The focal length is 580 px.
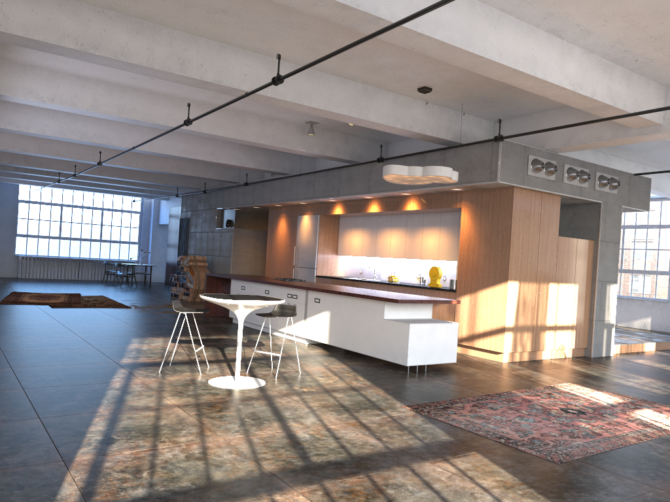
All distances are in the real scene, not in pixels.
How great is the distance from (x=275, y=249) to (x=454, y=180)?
7677mm

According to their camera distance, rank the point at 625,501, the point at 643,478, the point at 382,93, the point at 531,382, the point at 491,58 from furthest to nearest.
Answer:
the point at 382,93, the point at 531,382, the point at 491,58, the point at 643,478, the point at 625,501

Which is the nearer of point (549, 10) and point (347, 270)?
point (549, 10)

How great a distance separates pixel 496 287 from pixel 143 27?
19.8 feet

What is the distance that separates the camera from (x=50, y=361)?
22.6ft

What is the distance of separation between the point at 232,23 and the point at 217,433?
442cm

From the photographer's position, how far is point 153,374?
257 inches

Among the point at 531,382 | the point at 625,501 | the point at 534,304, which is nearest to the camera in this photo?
the point at 625,501

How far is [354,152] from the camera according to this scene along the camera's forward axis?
11.8 metres

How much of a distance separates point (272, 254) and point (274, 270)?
0.45 meters

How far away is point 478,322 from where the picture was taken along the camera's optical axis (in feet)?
30.5

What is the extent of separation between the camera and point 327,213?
13087 mm

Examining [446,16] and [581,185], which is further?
[581,185]

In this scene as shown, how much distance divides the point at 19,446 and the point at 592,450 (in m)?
4.29

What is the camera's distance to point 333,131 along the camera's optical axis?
37.6 feet

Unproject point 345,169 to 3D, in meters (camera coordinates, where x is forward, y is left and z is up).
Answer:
(11.70, 0.28, 1.90)

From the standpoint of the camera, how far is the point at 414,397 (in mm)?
6196

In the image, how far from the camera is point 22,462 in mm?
3704

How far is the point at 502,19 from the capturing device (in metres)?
5.72

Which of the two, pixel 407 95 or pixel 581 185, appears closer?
pixel 407 95

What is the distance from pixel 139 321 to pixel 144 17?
6458mm

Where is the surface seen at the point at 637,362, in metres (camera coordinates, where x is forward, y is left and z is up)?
(9.85, -4.73, -1.68)

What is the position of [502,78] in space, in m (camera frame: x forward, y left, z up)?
(6.18, -1.52, 1.98)
